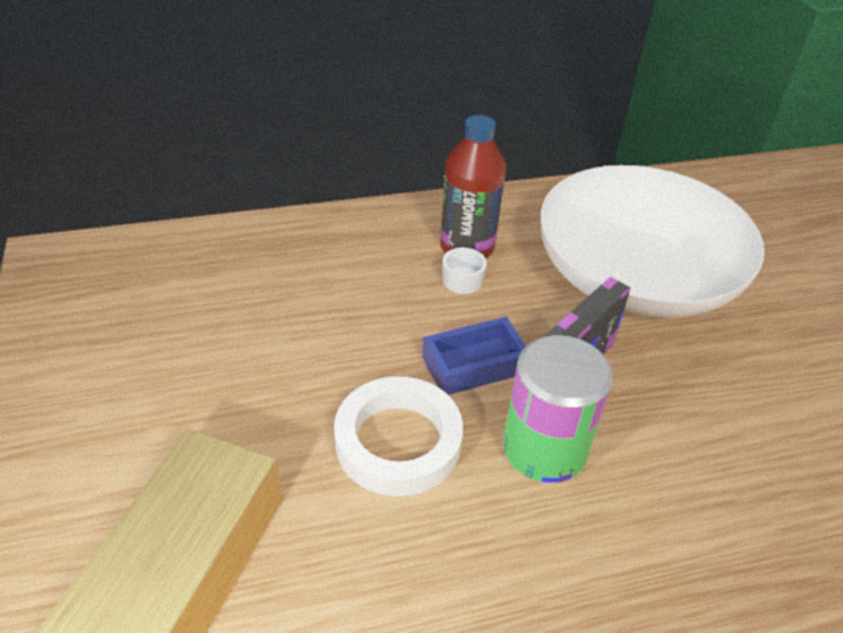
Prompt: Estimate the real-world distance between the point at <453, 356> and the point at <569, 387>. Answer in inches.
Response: 7.0

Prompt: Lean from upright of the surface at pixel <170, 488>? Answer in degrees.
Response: 90

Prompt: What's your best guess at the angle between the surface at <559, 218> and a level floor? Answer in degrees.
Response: 47

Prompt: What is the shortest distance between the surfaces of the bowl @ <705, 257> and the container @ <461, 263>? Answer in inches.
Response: 2.5

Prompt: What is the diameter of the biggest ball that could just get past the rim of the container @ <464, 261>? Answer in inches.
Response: 1.6

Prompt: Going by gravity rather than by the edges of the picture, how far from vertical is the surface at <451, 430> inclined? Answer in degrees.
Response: 90

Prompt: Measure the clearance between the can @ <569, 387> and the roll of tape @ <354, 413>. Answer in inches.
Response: 1.5

